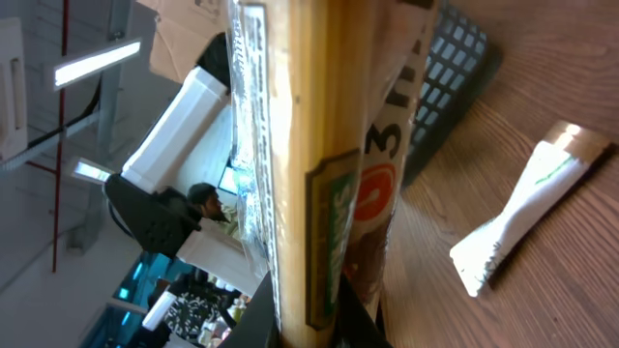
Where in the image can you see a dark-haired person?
[202, 197]

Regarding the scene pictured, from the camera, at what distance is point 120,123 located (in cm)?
421.2

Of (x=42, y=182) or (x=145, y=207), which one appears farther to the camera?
(x=42, y=182)

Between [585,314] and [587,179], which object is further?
[587,179]

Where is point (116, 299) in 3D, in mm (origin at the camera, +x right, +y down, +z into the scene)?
(-2735, 1820, 4471)

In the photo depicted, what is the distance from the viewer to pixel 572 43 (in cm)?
40.0

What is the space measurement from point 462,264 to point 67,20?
167.31 inches

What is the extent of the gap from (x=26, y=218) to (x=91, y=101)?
5.422ft

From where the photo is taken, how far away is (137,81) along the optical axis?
4.020 meters

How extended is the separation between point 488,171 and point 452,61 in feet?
0.616

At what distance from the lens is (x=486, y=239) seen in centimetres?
34.3

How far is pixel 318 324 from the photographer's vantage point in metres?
0.069

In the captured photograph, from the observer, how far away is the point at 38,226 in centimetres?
406.6

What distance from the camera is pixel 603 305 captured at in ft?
0.854

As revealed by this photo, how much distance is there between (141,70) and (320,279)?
4620 millimetres

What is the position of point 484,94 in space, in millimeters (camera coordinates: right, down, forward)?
(300, -133, 527)

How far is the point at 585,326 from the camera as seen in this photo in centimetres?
26.5

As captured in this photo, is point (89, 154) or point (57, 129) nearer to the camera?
point (57, 129)
